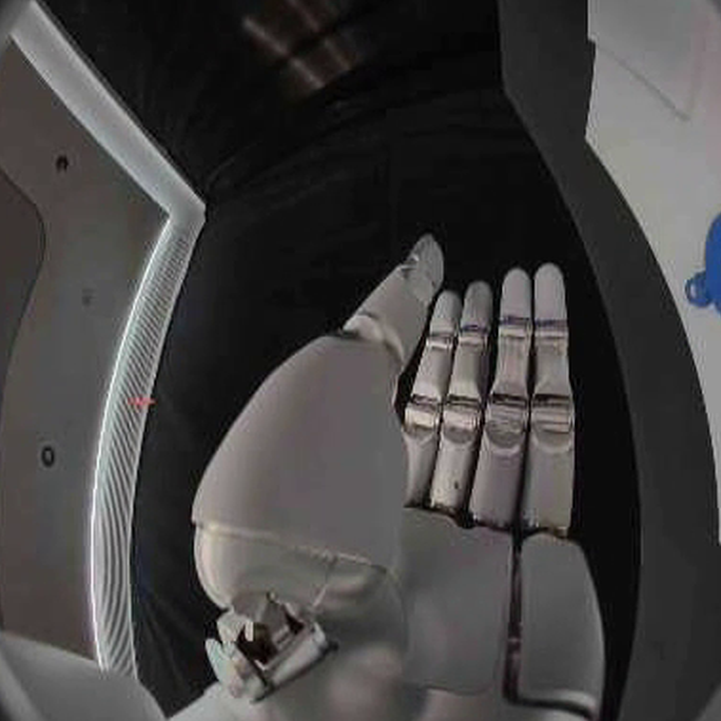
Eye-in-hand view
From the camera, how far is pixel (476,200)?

28.8 inches from the camera.

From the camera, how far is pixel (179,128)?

42.4 inches from the camera.

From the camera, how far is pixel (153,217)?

46.9 inches from the camera.

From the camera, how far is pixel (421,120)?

36.5 inches from the camera.

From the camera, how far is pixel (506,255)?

25.5 inches from the camera.

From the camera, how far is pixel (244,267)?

44.8 inches from the camera.

